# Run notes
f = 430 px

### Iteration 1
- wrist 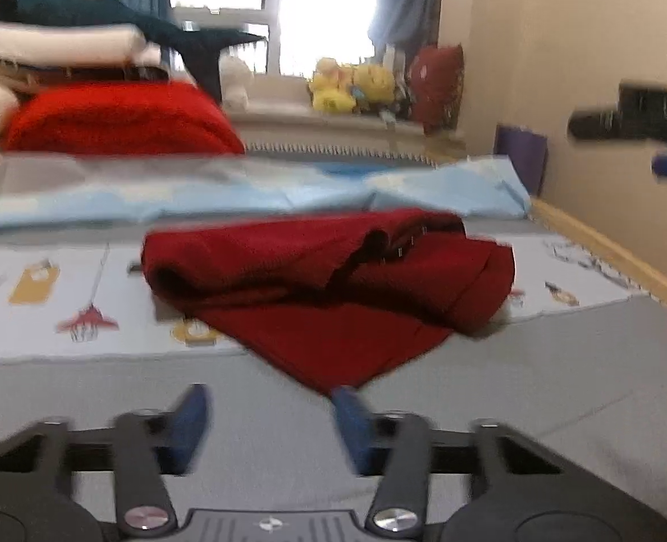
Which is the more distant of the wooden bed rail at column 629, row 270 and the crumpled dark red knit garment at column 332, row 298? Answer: the wooden bed rail
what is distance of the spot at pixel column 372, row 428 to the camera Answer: Estimated at 100mm.

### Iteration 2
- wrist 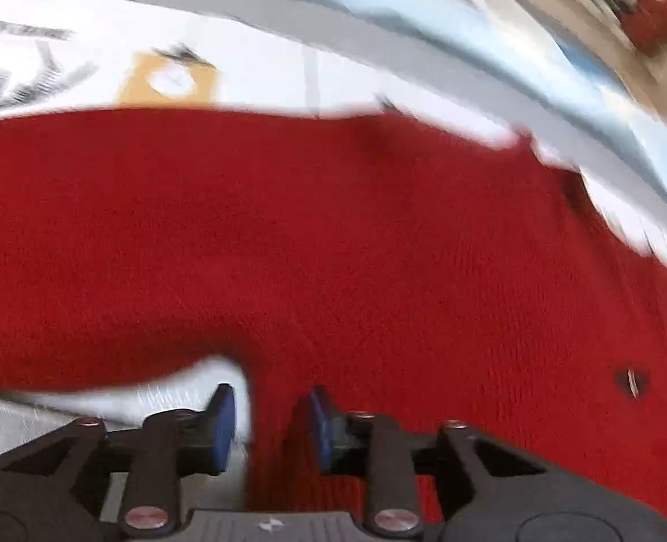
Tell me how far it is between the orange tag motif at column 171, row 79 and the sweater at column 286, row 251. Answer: About 150mm.
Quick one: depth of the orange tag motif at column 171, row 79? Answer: About 251mm from the camera.
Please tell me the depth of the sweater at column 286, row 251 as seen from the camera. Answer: Approximately 214mm.

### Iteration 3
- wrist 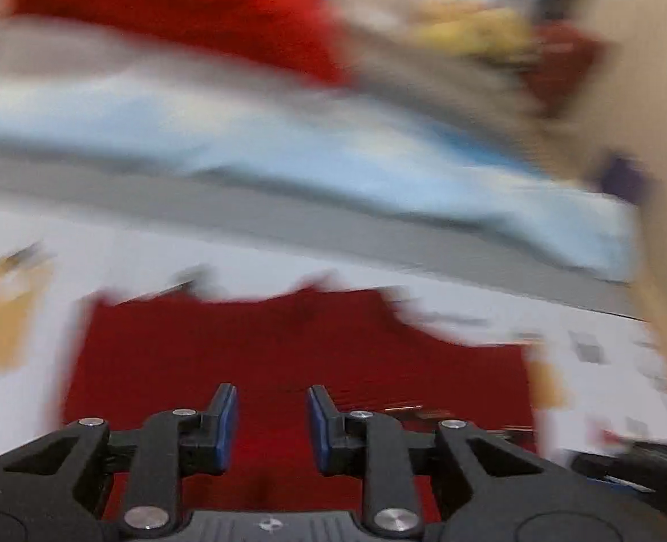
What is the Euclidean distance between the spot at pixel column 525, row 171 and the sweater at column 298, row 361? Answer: Around 792mm, point to point.
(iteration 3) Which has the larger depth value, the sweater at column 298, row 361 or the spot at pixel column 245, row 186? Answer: The spot at pixel column 245, row 186 sits farther back.
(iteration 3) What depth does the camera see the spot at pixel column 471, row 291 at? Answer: About 541mm.
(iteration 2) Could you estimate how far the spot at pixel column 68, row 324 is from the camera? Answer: 154mm, roughly.
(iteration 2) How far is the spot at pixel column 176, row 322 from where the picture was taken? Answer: The spot at pixel column 176, row 322 sits about 173mm away.
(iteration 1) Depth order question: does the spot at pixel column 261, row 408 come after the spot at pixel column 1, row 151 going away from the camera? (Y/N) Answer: N.
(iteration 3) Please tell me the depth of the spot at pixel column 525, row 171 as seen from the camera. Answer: Maybe 900mm.
